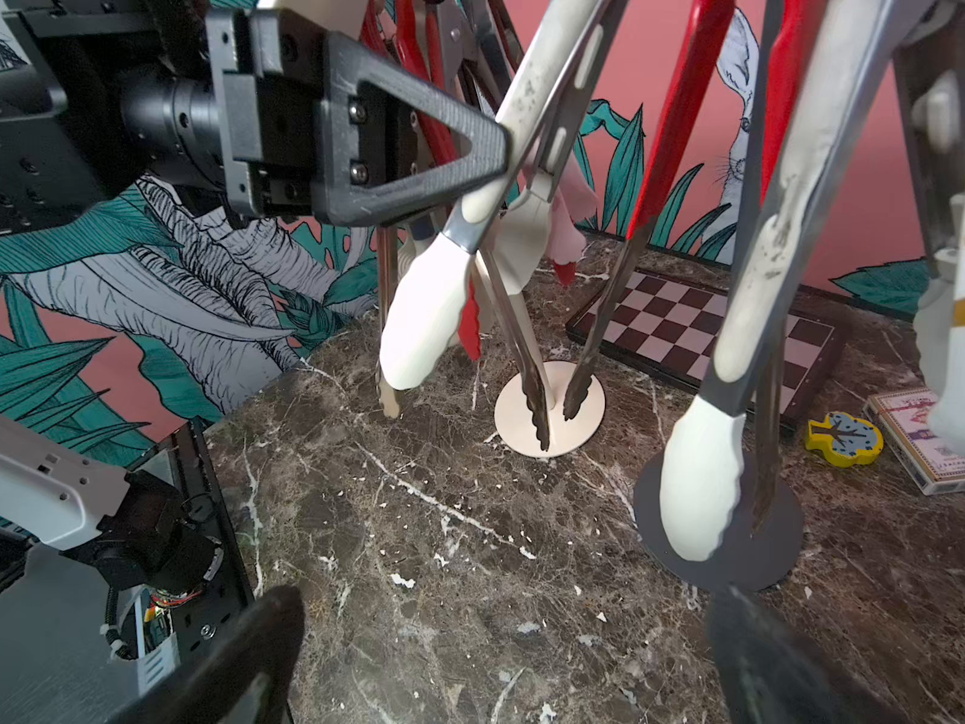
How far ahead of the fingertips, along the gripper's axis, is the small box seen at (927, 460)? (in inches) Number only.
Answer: 8.6
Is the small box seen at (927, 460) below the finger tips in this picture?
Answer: no
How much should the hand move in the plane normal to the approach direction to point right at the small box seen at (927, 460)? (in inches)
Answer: right: 14.3, down: 5.1
